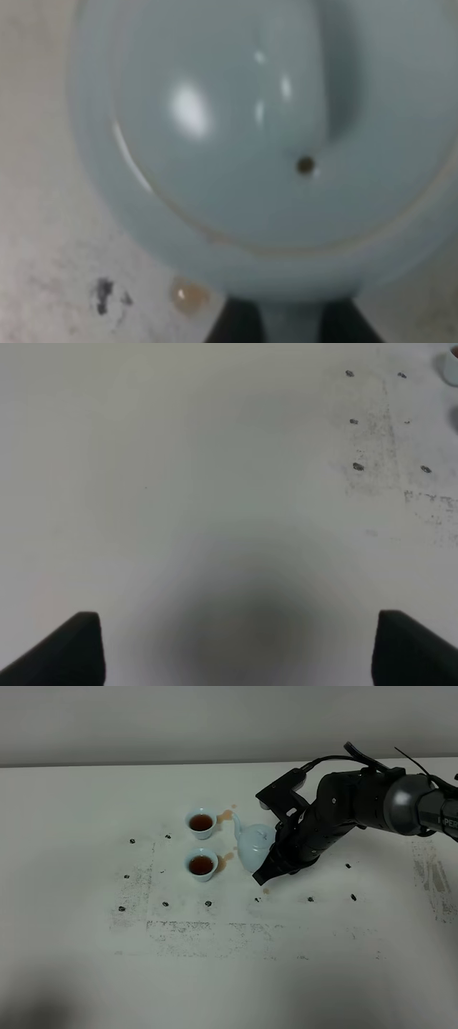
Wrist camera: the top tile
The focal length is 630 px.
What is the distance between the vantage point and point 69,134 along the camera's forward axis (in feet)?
0.551

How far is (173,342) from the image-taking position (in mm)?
166

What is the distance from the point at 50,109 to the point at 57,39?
1.8cm

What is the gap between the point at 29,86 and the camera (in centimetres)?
16.9

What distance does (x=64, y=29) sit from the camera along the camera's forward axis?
0.552ft

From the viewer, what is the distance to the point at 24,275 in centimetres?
17.0

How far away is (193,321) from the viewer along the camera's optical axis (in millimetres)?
165

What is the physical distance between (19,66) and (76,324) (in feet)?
0.226

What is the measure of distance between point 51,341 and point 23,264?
0.021 m

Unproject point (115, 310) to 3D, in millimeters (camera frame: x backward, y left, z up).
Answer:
(-167, 29, -36)

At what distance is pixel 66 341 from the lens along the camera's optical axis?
16.9cm

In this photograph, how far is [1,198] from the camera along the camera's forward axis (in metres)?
0.170

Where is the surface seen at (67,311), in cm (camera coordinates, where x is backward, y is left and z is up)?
(-16.8, 4.1, -3.6)

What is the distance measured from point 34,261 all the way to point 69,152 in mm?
30

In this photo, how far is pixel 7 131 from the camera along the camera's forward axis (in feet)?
0.557

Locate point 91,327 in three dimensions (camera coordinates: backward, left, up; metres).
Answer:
(-0.168, 0.035, -0.040)

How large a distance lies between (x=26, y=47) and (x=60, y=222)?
0.047 meters

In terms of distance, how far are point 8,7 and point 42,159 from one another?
0.135 feet
